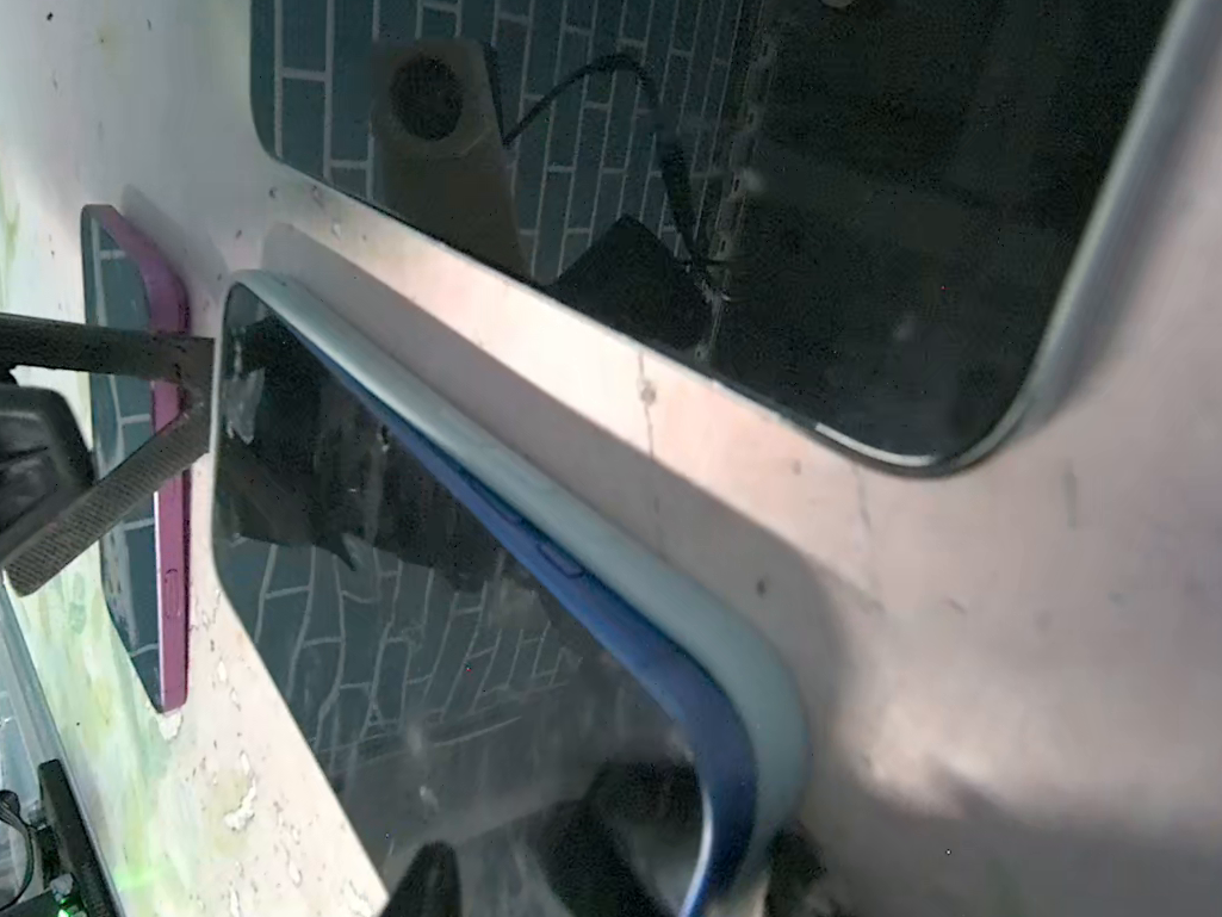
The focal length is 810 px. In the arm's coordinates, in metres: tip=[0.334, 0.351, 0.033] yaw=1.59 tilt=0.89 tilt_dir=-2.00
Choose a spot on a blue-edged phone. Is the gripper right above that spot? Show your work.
Blue-edged phone: pixel (543, 710)
Spot straight below the gripper: (609, 871)
Error right in the image ≈ -0.012 m
Error up in the image ≈ 0.015 m
Image right, in the arm's axes = (cos(yaw), sin(yaw)) = (cos(1.59), sin(1.59)) = (-0.019, 1.000)
Image up, in the arm's axes = (-sin(yaw), cos(yaw)) = (-1.000, -0.019)
Move = error right * image right + error up * image up = -0.012 * (-0.019, 1.000) + 0.015 * (-1.000, -0.019) = (-0.015, -0.012) m
Target = tip + move = (0.334, 0.351) + (-0.015, -0.012) = (0.319, 0.339) m
Distance to move = sqrt((-0.015)^2 + (-0.012)^2) = 0.019 m
Lined up (within 0.02 m)? 0.019 < 0.02, so yes
